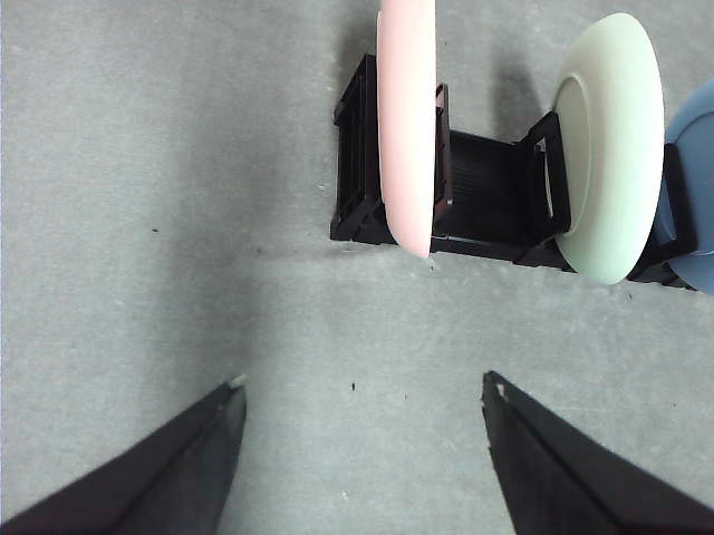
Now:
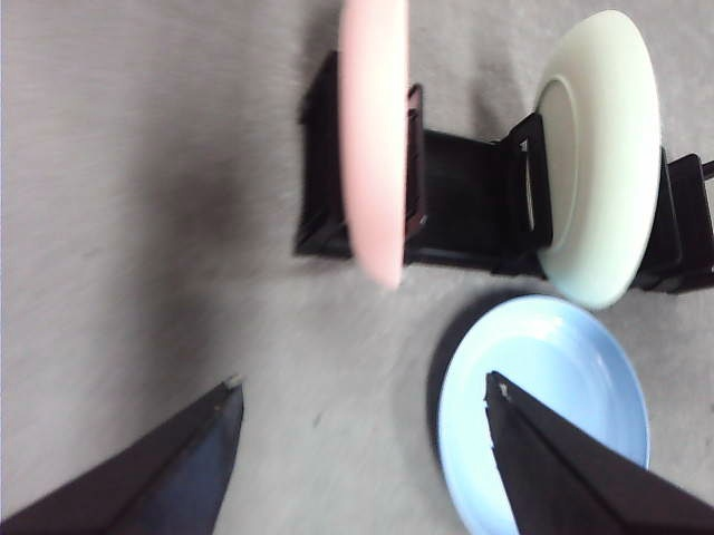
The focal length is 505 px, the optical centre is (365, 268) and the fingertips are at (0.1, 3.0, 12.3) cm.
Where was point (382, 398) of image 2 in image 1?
[413, 371]
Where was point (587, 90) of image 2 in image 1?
[599, 84]
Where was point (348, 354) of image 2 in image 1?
[381, 330]
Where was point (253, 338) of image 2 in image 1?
[294, 311]
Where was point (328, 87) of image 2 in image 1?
[363, 88]
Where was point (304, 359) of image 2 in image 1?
[340, 332]
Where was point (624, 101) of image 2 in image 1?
[632, 90]
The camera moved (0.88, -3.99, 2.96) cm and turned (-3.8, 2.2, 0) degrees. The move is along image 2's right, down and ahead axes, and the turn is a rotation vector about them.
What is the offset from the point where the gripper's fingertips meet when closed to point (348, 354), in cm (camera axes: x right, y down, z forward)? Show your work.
Same point in image 1: (381, 330)
Lens distortion: small
Without the rotation = (381, 330) rotated by (3.8, -2.2, 0) degrees = (362, 296)
Shift in y = 296 - 354 = -58 px
Pixels from centre = 296 - 268 = 28 px
Depth = (focal length × move down - pixels from centre × move ahead) / shift = (505 × (-3.99) - 28 × 2.96) / (-58) = (-2014.95 - 82.88) / (-58) = -2097.83 / (-58) = 36.2 cm
Right of the camera = (x - centre x) × depth / focal length = (348 - 365) × 36.2 / 505 = -1.2 cm
Down from the camera = (y - centre y) × depth / focal length = (354 - 268) × 36.2 / 505 = 6.2 cm
From the fingertips = (right, down, depth) - fingertips = (-1.2, 6.2, 36.2) - (0.1, 3.0, 12.3) = (-1.3, 3.2, 23.9) cm
Between the fingers? no
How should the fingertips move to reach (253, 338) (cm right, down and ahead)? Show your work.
Same point in image 1: (294, 311)
Lens distortion: small
Without the rotation = (294, 311) rotated by (3.8, -2.2, 0) degrees = (274, 278)
Shift in y = 278 - 338 = -60 px
Pixels from centre = 278 - 268 = 10 px
Depth = (focal length × move down - pixels from centre × move ahead) / shift = (505 × (-3.99) - 10 × 2.96) / (-60) = (-2014.95 - 29.6) / (-60) = -2044.55 / (-60) = 34.1 cm
Right of the camera = (x - centre x) × depth / focal length = (253 - 365) × 34.1 / 505 = -7.6 cm
Down from the camera = (y - centre y) × depth / focal length = (338 - 268) × 34.1 / 505 = 4.7 cm
From the fingertips = (right, down, depth) - fingertips = (-7.6, 4.7, 34.1) - (0.1, 3.0, 12.3) = (-7.7, 1.7, 21.8) cm
Between the fingers? no
